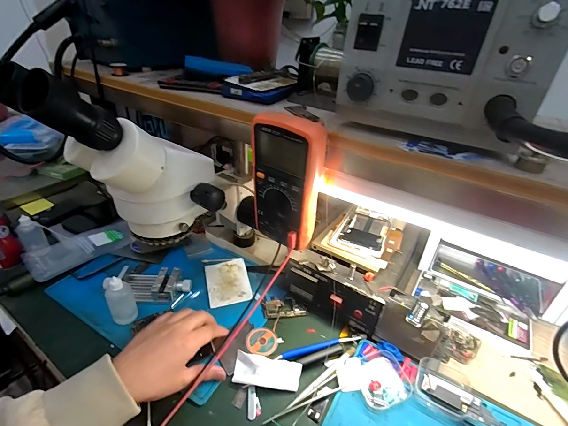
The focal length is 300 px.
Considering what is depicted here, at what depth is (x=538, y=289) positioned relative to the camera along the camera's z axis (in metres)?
0.557

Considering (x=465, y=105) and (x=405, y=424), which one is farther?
(x=405, y=424)

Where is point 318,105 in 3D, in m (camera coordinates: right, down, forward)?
(0.054, -0.170, 0.475)

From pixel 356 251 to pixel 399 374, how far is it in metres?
0.175

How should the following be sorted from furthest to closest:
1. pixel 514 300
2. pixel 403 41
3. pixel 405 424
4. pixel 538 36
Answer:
1. pixel 514 300
2. pixel 405 424
3. pixel 403 41
4. pixel 538 36

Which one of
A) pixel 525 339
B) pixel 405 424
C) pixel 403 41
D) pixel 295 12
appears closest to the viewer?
pixel 403 41

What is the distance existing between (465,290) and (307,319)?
1.008 feet

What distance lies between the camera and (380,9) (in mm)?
295

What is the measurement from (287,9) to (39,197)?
1251 millimetres

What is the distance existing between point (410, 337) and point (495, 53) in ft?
1.173

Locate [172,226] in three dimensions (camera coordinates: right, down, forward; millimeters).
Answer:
(-149, 18, 401)

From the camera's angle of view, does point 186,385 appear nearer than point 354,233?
Yes

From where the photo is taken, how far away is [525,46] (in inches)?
9.89

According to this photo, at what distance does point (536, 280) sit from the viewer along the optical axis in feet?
1.872

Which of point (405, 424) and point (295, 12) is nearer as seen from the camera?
point (405, 424)

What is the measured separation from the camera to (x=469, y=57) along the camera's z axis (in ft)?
0.883

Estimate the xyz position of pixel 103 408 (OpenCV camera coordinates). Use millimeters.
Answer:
(-179, 194, 299)

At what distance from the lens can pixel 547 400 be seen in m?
0.393

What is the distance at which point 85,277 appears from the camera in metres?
0.537

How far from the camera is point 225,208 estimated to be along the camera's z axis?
0.497 metres

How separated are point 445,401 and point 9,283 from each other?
2.217ft

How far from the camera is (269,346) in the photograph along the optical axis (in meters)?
0.431

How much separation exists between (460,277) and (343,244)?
0.270 metres
